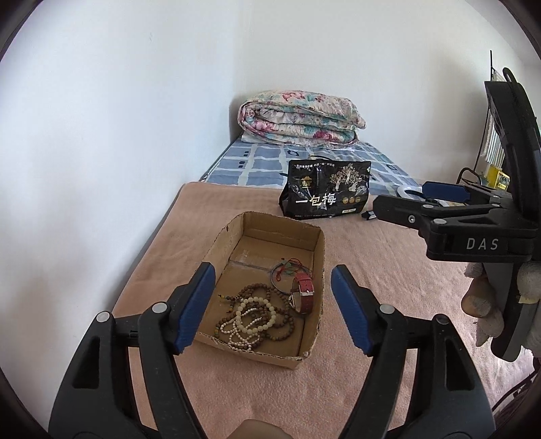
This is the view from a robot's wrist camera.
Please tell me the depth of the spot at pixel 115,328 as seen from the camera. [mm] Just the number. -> 62
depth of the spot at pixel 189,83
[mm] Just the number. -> 505
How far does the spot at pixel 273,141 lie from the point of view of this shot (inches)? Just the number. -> 44.7
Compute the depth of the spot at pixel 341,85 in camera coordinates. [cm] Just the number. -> 133.8
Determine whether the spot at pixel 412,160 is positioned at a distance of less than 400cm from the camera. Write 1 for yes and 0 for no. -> 1
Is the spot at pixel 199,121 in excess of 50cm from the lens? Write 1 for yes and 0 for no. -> 1
